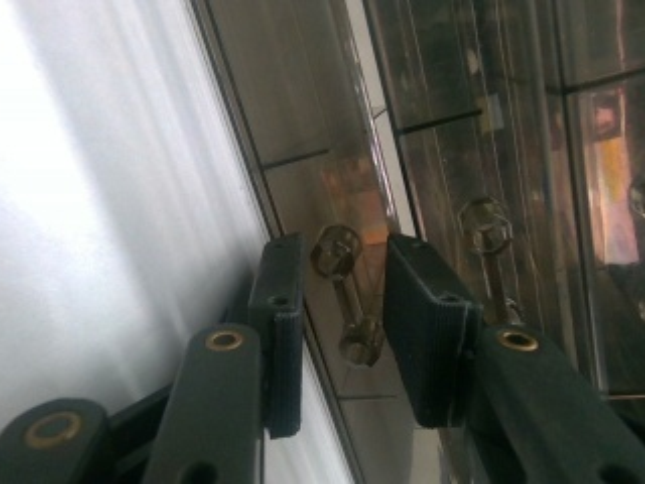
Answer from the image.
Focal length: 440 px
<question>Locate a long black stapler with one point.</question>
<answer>There isn't a long black stapler in this view.</answer>
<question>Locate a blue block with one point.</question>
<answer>I don't see a blue block.</answer>
<question>Report the depth value at the surface at column 250, row 174. Reply in plain English.</question>
<answer>The depth is 10.7 cm.</answer>
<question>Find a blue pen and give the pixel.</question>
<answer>I can't spot any blue pen.</answer>
<question>Do you have the drawer handle in sight? (yes/no)</question>
<answer>yes</answer>
